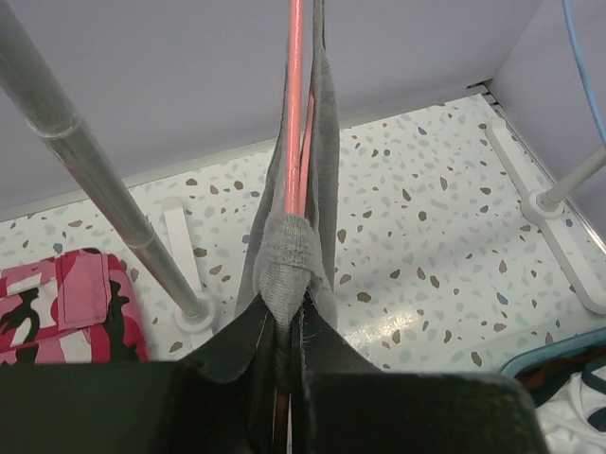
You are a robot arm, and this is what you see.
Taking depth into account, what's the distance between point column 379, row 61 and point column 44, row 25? 18.2 in.
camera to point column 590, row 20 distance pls 22.4 in.
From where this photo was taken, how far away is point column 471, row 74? 29.2 in.
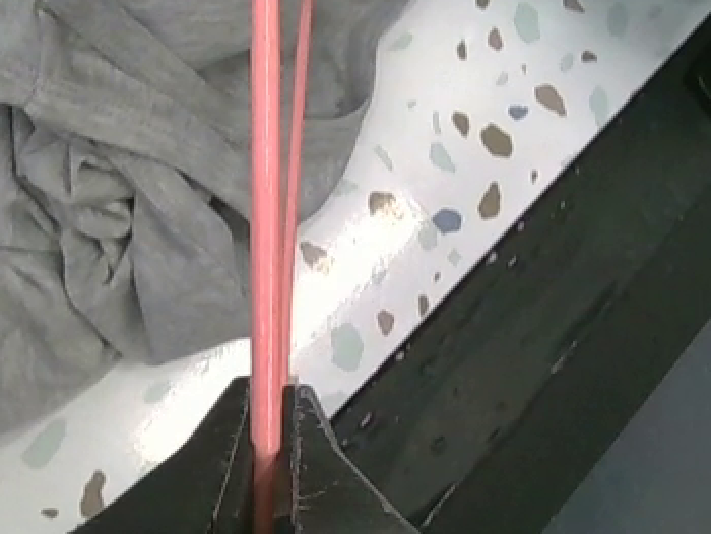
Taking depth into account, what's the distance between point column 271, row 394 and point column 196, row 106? 7.0 in.
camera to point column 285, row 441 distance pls 4.3 in.
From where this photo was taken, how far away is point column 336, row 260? 14.0 in.
